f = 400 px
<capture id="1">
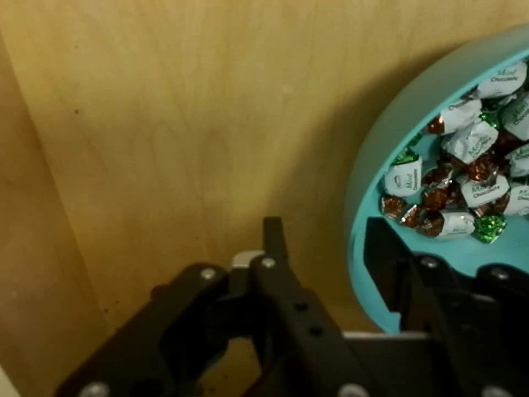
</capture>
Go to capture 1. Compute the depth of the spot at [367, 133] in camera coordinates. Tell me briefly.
Approximately 21 cm.
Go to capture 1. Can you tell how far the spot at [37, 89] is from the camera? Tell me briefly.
I'd estimate 19 cm.
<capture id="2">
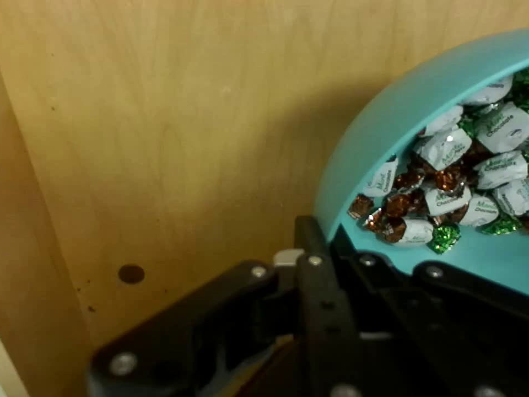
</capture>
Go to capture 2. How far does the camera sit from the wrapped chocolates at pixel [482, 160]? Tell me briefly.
23 cm.
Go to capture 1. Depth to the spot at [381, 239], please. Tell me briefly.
It's roughly 15 cm from the lens.
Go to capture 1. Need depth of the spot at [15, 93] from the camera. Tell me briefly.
Close to 18 cm.
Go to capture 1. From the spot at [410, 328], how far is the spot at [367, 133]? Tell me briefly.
Estimated: 12 cm.
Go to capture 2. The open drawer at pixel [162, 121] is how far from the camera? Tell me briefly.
Approximately 24 cm.
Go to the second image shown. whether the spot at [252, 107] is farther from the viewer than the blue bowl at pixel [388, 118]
yes
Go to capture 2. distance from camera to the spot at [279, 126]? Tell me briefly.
Its depth is about 26 cm.
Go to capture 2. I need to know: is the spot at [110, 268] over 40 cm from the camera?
no
